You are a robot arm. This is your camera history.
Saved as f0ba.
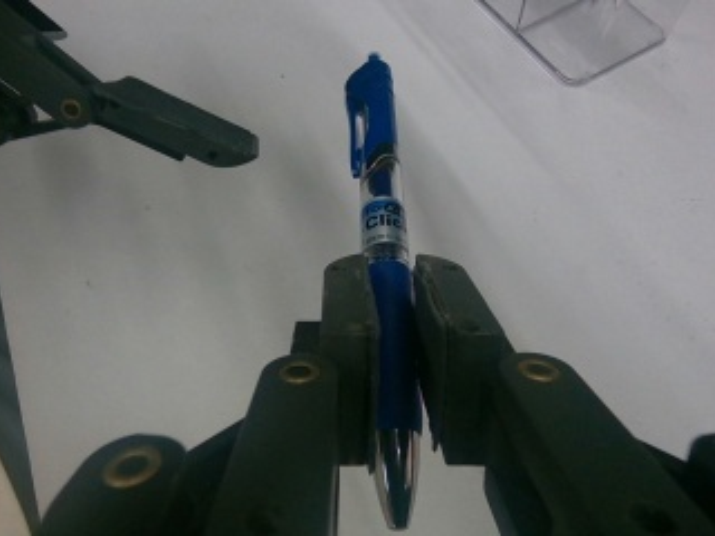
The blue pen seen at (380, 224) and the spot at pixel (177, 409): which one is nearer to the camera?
blue pen seen at (380, 224)
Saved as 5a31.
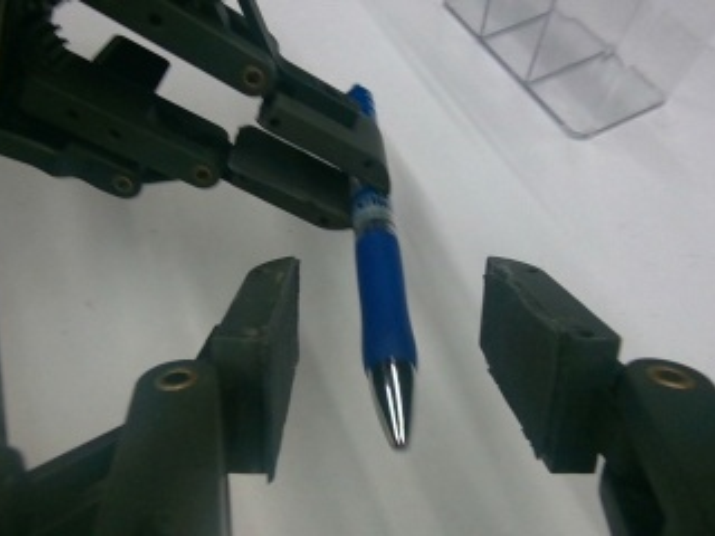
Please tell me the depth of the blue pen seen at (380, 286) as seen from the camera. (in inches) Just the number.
3.8
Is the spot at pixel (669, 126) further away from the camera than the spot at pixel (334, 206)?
Yes.
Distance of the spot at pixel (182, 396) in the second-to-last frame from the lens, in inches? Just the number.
7.3
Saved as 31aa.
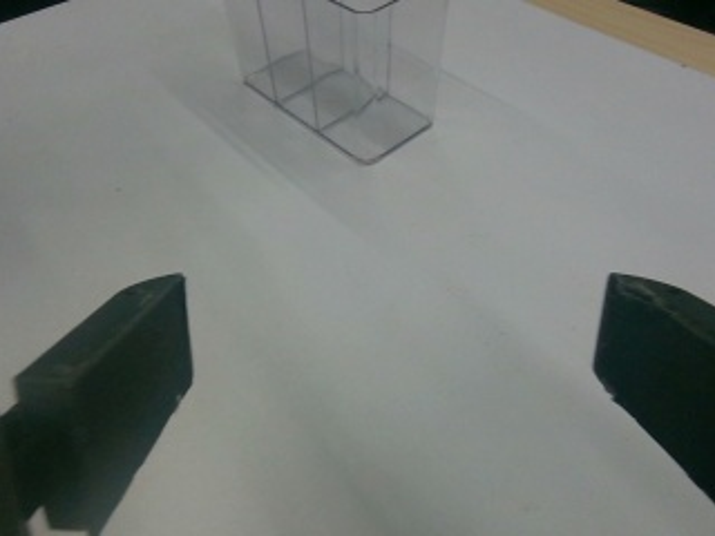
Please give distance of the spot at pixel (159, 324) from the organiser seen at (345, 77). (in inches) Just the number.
7.6
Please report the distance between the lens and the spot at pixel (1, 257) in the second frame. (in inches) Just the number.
8.6
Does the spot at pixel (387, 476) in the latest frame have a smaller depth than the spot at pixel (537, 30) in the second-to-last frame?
Yes.
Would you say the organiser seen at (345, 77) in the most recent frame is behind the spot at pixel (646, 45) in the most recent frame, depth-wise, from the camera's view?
No.
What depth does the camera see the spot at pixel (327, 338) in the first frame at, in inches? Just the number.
3.0
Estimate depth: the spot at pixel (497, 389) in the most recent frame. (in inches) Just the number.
7.5
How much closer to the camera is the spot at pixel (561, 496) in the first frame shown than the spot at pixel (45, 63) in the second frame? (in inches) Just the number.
2.5
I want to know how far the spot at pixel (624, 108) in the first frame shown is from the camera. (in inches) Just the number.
8.6
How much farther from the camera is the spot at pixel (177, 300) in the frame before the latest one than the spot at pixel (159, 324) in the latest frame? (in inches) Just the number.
5.0
